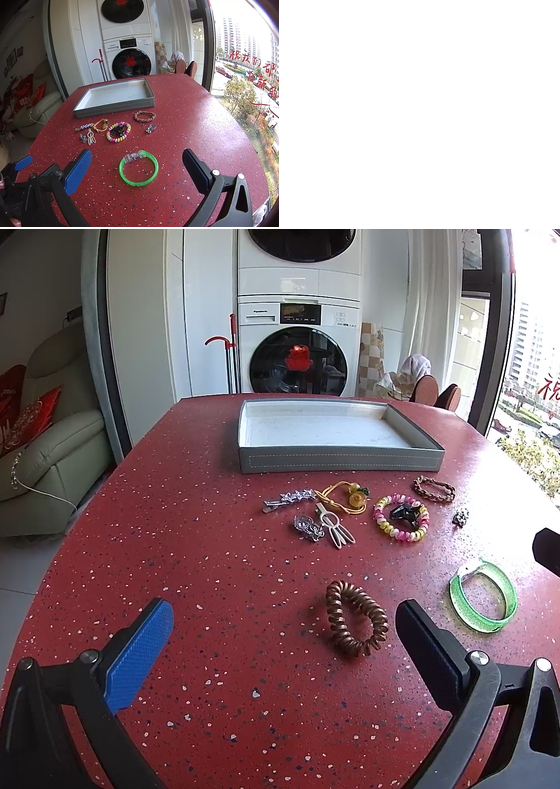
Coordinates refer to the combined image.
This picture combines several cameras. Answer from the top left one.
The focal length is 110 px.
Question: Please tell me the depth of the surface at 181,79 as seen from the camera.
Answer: 54.0 cm

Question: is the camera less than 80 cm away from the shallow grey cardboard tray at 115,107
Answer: Yes

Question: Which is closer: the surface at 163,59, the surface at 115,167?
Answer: The surface at 115,167

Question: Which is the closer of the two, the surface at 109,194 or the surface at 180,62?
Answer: The surface at 109,194

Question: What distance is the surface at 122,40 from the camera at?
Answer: 101.9 cm

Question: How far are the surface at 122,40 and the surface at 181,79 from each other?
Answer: 94.8 cm

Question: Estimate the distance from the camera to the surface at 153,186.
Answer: 16.4 cm

